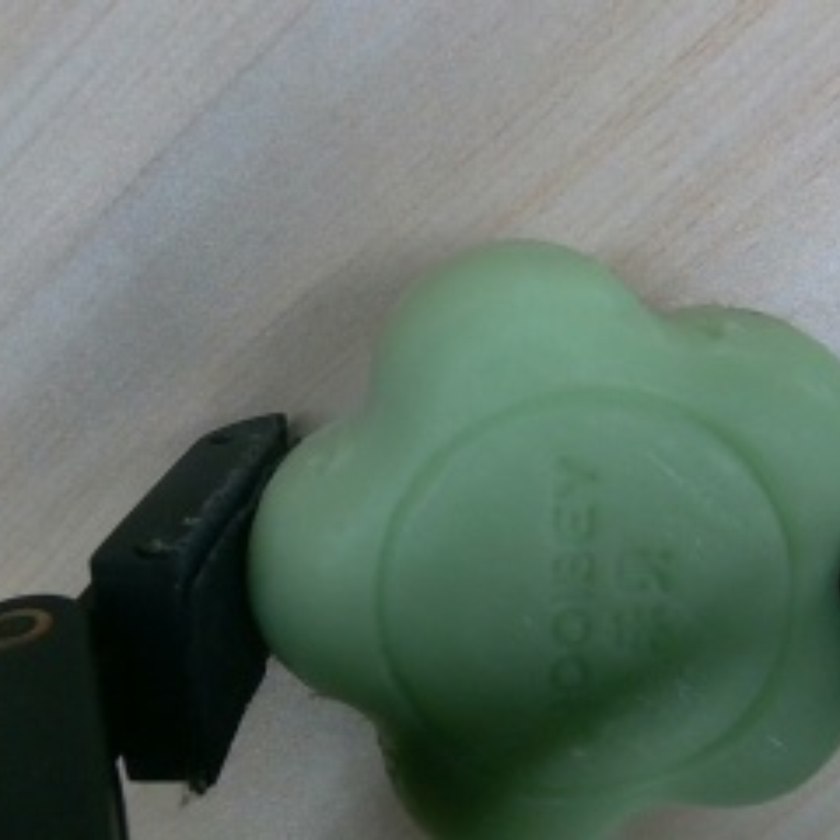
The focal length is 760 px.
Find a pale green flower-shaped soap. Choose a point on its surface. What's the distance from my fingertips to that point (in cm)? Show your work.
Where the fingertips would meet: at (534, 470), depth ≈ 11.4 cm
Pale green flower-shaped soap: at (554, 537), depth ≈ 6.8 cm
Forward = object depth − fingertip depth = 6.8 − 11.4 = -4.6 cm
Right of the fingertips ≈ -0.2 cm
Down from the fingertips ≈ 0.3 cm
Total distance = √(forward² + right² + down²) = √((-4.6)² + (-0.2)² + 0.3²) = 4.6 cm
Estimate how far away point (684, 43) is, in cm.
9.6
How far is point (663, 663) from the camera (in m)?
0.071
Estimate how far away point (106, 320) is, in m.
0.102
